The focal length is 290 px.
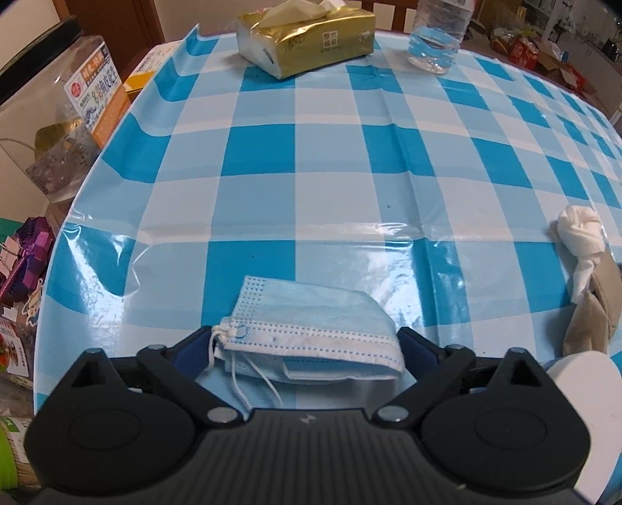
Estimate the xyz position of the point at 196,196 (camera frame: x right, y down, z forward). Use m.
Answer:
(-0.077, -0.044, 0.186)

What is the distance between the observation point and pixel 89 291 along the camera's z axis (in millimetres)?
135

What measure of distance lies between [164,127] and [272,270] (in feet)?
0.57

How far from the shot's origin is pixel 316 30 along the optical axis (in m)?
0.21

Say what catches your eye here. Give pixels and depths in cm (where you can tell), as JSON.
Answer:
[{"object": "folded light-blue face mask", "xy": [311, 334], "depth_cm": 12.2}, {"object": "gold tissue pack", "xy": [307, 39], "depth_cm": 21.7}, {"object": "water bottle", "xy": [435, 43]}]

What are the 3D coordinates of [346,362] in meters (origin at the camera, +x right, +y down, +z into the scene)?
(0.017, 0.045, 0.120)

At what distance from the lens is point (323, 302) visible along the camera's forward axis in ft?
0.46

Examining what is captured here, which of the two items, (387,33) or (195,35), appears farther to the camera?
(387,33)

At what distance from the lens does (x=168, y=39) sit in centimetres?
129.2

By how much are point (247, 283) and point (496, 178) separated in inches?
8.40

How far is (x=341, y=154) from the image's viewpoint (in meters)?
0.20

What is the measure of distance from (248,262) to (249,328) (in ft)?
0.17

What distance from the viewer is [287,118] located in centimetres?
21.9

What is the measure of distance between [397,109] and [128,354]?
28.2 centimetres

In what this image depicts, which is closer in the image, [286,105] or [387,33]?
[286,105]

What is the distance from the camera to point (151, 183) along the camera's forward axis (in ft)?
0.63

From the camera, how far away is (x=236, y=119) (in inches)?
8.65

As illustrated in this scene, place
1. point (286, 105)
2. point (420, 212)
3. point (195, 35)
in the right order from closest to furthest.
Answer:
point (420, 212), point (286, 105), point (195, 35)
